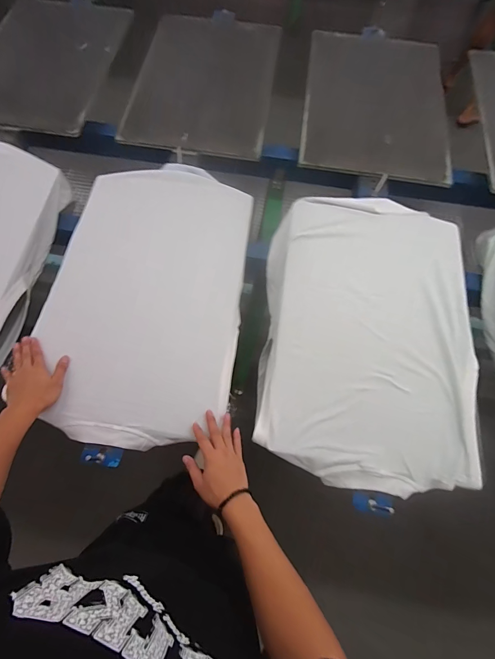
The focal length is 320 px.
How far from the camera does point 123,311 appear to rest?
2.196ft

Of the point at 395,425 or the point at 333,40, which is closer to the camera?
the point at 395,425

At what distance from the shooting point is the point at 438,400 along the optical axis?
64.5 cm

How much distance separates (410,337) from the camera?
708 mm

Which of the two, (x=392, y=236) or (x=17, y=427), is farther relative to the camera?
(x=392, y=236)

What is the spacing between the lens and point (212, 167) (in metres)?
0.96

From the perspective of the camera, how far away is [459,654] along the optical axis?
45.25 inches

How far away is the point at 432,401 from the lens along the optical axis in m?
0.65

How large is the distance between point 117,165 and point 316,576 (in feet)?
6.20

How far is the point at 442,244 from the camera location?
0.80m

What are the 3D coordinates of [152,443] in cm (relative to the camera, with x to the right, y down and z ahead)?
(-18.1, 22.0, 57.0)

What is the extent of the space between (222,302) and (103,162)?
735 mm

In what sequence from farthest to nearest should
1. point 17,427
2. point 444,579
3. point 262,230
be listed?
point 444,579 → point 262,230 → point 17,427

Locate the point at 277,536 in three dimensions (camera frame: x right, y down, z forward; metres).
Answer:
(0.145, 1.032, 1.516)

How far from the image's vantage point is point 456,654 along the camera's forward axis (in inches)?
45.40

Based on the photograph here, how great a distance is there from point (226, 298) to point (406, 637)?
1.53 m

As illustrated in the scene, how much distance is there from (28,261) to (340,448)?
2.673ft

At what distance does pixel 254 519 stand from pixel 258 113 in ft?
3.40

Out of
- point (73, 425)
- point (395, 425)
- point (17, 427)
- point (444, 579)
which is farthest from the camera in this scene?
point (444, 579)

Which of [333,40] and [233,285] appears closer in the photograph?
[233,285]

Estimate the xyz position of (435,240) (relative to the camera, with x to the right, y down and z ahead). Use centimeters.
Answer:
(43.4, -20.3, 79.9)

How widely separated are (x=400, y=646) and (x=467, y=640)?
0.24 metres

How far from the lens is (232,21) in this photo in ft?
3.69
